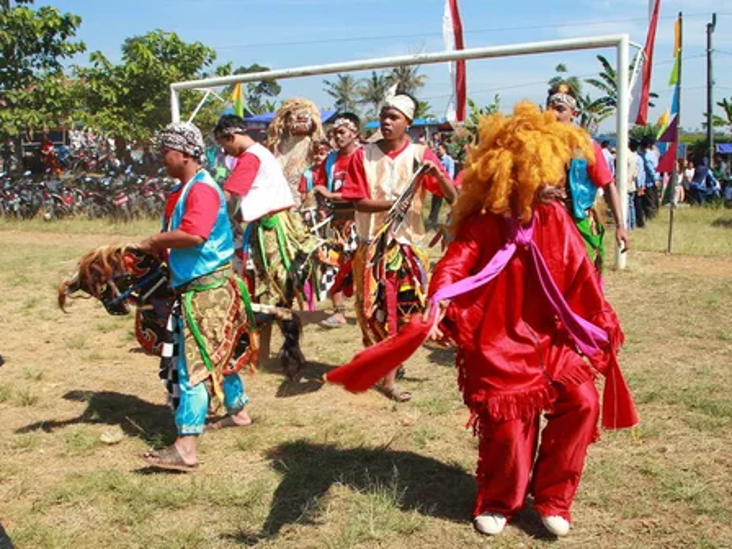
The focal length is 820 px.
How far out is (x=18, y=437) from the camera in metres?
4.94

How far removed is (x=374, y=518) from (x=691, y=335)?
4.37 metres

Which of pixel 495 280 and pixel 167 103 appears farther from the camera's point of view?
pixel 167 103

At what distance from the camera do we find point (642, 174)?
16895 mm

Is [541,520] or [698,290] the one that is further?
[698,290]

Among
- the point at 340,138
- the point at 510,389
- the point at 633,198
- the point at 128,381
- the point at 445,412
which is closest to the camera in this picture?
the point at 510,389

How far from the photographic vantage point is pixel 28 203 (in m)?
18.6

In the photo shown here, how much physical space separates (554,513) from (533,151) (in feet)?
5.08

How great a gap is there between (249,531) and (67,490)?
41.8 inches

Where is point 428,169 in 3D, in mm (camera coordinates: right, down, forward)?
(362, -608, 4775)

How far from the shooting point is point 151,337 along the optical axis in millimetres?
4769

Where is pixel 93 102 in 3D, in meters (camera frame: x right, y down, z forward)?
(-6.44, -4.08, 19.30)

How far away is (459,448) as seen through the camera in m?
4.65

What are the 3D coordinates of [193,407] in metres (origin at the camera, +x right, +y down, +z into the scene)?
(-0.91, 0.70, 4.31)

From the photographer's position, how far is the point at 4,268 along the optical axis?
11702 millimetres

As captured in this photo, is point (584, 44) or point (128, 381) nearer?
point (128, 381)

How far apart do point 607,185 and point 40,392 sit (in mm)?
4172

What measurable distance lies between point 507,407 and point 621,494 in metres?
0.96

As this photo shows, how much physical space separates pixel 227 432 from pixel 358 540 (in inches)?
64.4

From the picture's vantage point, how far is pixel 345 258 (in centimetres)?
696

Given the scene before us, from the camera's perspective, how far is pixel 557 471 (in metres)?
3.55

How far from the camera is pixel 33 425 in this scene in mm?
5170

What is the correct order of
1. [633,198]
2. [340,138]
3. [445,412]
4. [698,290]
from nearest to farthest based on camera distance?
[445,412]
[340,138]
[698,290]
[633,198]
